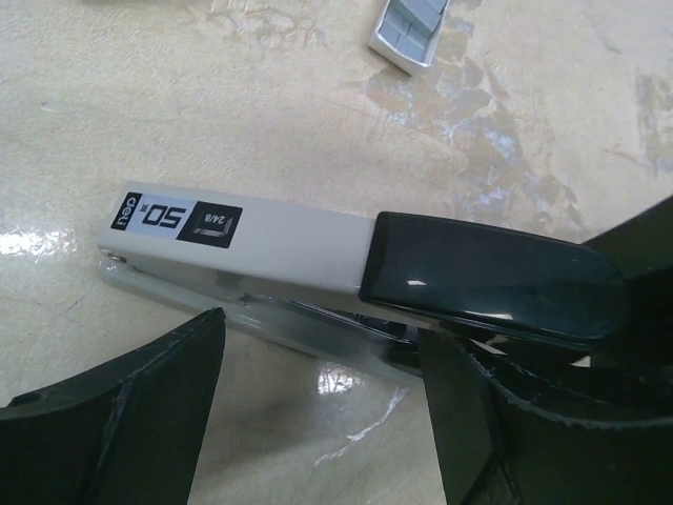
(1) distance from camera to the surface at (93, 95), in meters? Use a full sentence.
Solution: From the viewpoint of this photo, the surface at (93, 95) is 0.153 m away.
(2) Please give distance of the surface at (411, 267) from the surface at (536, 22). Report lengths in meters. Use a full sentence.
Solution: A string stretched from the surface at (411, 267) to the surface at (536, 22) would measure 0.247 m.
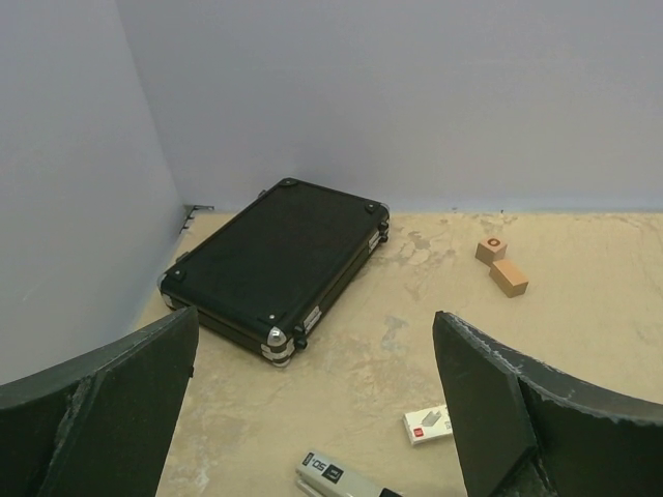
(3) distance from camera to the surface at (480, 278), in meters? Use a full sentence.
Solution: From the viewpoint of this photo, the surface at (480, 278) is 0.581 m away.
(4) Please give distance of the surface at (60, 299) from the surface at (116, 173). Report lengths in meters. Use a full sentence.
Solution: A string stretched from the surface at (60, 299) to the surface at (116, 173) would measure 0.195 m.
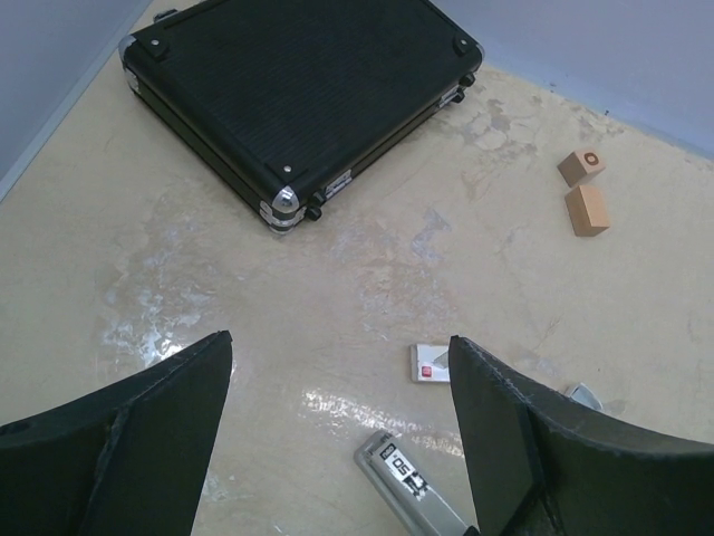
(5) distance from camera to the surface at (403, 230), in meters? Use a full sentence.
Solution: From the viewpoint of this photo, the surface at (403, 230) is 0.421 m away.
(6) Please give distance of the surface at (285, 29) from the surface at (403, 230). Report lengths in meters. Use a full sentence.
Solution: A string stretched from the surface at (285, 29) to the surface at (403, 230) would measure 0.215 m.
